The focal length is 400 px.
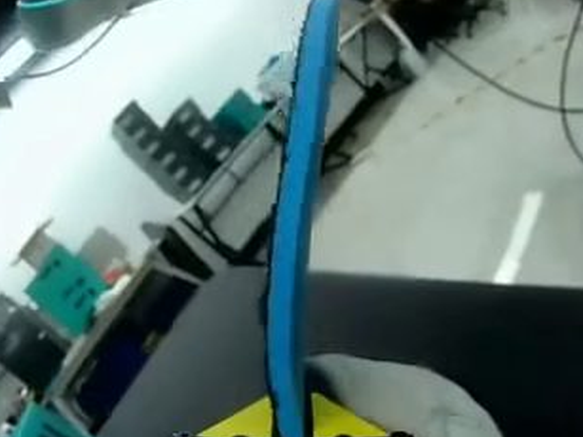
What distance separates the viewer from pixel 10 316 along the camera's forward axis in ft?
6.634

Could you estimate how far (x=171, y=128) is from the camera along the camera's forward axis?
8.506 ft

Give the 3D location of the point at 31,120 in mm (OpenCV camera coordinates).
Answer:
(-1977, -776, 2536)

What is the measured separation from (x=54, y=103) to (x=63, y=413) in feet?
7.294

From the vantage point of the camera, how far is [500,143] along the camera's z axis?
1757 millimetres

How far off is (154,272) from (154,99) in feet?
4.459

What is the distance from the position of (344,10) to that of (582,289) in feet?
13.640

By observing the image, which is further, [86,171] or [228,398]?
[86,171]

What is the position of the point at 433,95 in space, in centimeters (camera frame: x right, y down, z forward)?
(107.6, -94.4, 282.7)

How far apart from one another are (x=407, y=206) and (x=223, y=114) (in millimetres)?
1477

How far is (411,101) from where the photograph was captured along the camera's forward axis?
3.091 m

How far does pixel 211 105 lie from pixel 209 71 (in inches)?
12.04

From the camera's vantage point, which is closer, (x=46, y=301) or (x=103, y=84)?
(x=46, y=301)

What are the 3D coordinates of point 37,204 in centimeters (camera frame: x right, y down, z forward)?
(-186.8, -13.2, 252.7)

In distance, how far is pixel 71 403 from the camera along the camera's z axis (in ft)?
7.216

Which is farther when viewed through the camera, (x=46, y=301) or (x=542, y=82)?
(x=46, y=301)

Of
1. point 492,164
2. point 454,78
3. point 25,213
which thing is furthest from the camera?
point 454,78

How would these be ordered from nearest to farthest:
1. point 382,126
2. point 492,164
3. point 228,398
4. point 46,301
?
point 228,398 → point 492,164 → point 46,301 → point 382,126

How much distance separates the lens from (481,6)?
3284 millimetres

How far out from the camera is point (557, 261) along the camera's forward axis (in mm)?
1039

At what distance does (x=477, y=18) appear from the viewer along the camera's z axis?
10.964 ft

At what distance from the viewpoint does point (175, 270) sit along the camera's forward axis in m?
2.392

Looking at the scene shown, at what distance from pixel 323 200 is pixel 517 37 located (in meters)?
1.969
